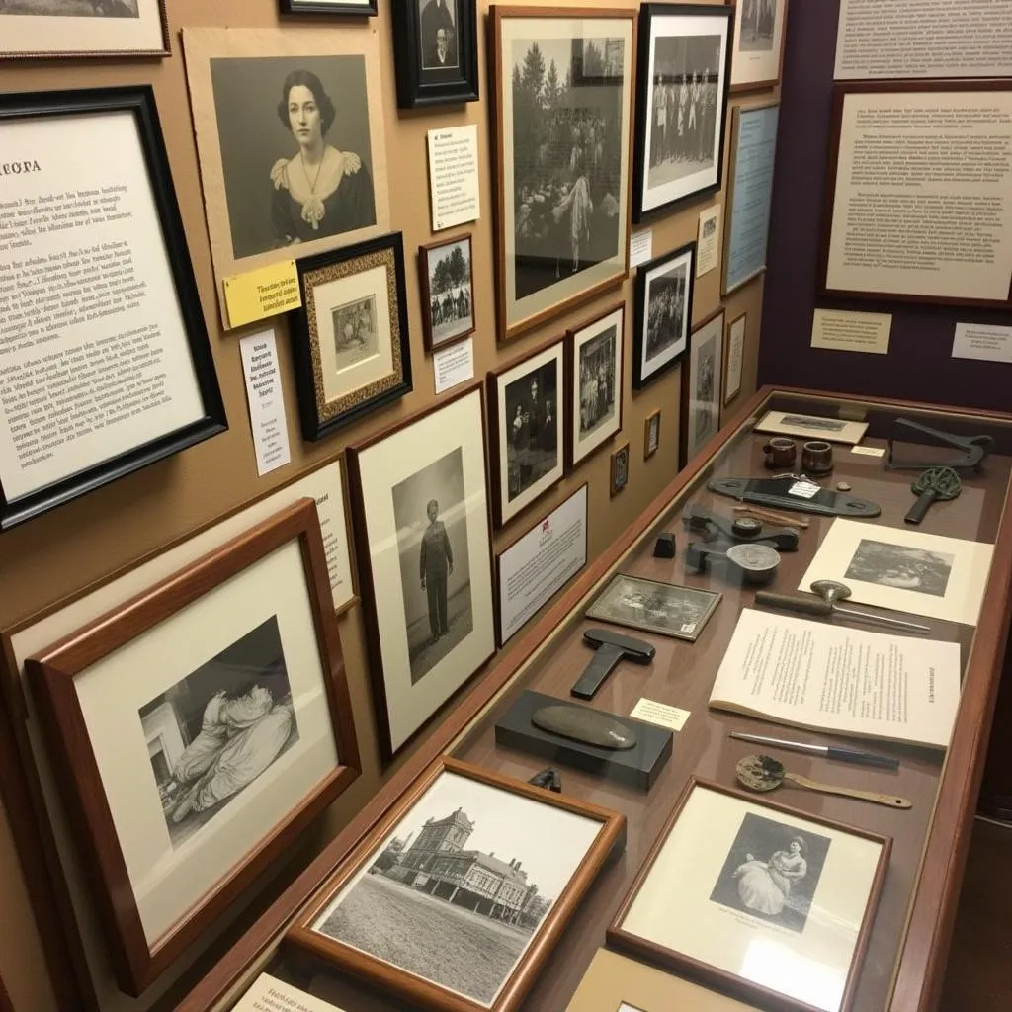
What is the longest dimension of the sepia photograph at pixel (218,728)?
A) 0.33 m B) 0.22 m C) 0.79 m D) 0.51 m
B
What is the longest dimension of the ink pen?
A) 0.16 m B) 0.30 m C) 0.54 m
A
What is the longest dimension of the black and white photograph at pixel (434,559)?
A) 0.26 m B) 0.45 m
A
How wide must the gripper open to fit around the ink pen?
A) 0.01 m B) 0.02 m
A
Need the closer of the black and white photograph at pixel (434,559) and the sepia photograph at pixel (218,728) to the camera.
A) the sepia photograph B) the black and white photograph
A
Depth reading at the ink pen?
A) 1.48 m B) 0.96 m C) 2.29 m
A
